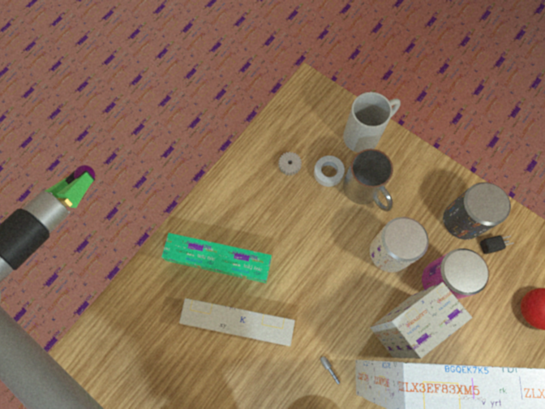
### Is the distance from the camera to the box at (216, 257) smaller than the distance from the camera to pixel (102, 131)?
yes

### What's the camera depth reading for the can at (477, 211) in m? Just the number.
0.792

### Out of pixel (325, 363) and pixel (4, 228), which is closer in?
pixel (4, 228)

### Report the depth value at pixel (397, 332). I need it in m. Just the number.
0.698

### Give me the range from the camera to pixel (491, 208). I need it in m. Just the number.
0.793

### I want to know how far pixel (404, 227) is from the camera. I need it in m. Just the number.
0.784

